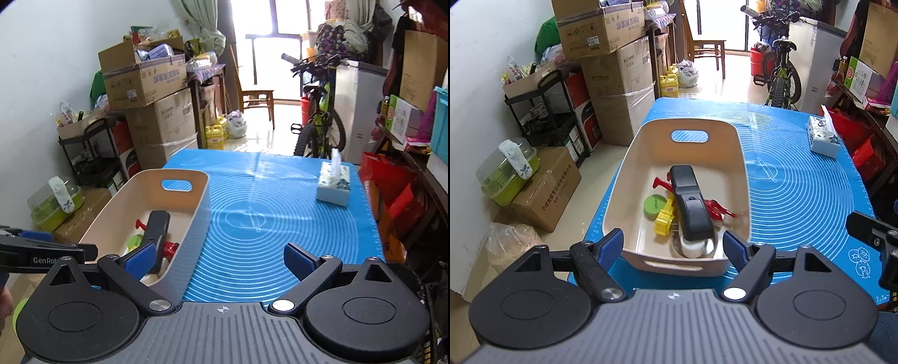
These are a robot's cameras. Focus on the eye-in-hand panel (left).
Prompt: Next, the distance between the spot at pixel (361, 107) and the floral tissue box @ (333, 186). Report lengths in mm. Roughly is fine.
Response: roughly 1159 mm

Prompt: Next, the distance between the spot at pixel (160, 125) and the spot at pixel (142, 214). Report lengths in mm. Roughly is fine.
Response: roughly 724 mm

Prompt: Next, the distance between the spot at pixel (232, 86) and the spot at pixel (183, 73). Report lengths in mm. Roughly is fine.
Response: roughly 996 mm

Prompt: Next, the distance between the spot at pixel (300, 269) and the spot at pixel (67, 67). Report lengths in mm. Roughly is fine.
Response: roughly 1656 mm

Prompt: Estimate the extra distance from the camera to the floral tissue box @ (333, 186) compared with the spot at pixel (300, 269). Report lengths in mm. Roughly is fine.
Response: roughly 374 mm

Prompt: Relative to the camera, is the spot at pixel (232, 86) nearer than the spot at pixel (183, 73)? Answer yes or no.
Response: no

